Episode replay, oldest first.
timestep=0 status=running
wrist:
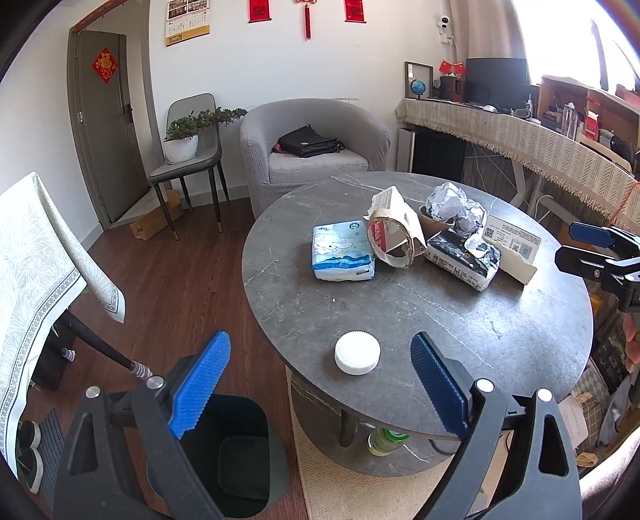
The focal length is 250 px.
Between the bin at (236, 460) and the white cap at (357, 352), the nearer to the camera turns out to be the white cap.
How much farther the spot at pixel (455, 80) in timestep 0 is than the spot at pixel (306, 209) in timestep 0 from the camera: 82.0 cm.
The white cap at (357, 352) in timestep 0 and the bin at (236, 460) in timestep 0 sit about 58.6 cm from each other.
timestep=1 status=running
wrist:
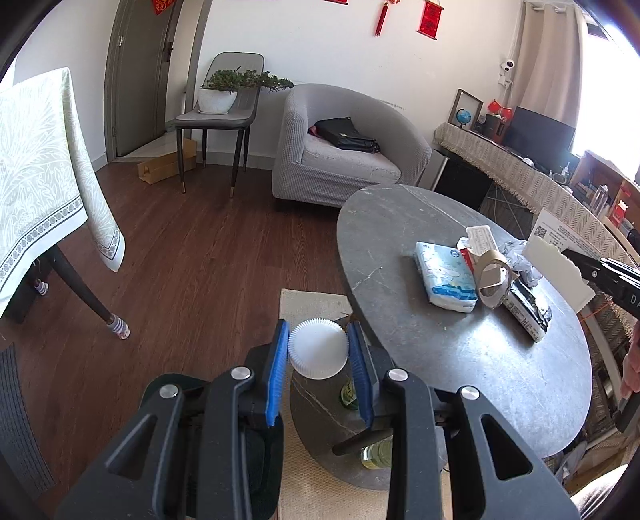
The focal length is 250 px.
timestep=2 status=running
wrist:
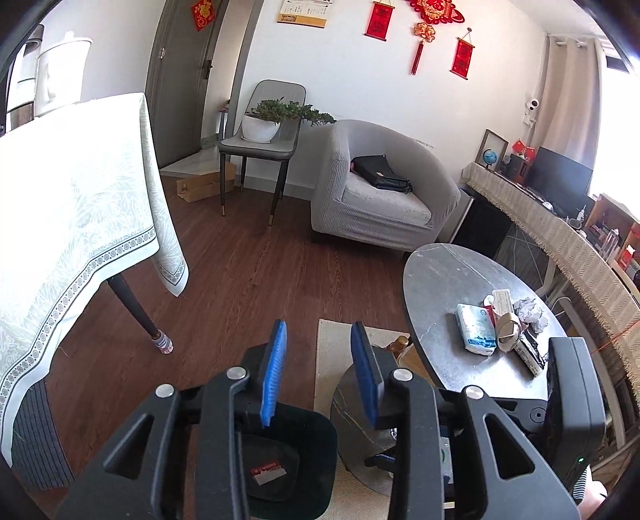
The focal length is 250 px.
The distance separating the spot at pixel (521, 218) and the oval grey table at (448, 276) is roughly 110.0 cm.
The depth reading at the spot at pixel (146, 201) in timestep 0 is 199.4 cm.
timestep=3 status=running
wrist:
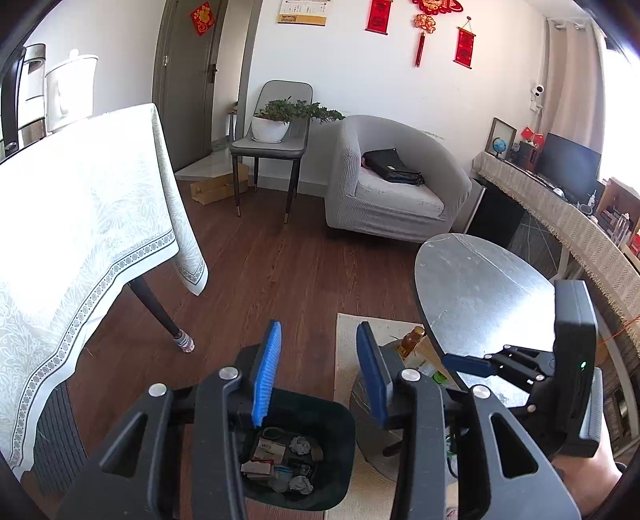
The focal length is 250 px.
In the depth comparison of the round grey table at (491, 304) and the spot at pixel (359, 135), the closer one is the round grey table at (491, 304).
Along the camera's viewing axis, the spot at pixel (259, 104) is 131.0 cm out.
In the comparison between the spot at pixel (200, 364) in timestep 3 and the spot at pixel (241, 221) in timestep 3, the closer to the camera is the spot at pixel (200, 364) in timestep 3.
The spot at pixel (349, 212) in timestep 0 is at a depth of 33.3 cm.
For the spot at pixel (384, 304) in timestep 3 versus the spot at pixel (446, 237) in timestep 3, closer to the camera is the spot at pixel (446, 237) in timestep 3.
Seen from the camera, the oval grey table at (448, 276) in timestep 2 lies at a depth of 39.0 cm.
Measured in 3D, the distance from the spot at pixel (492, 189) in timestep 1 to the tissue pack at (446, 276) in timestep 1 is 180.5 cm.
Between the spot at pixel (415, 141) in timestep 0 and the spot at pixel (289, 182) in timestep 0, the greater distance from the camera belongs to the spot at pixel (415, 141) in timestep 0.
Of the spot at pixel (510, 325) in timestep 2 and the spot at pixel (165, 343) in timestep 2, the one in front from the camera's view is the spot at pixel (510, 325) in timestep 2.
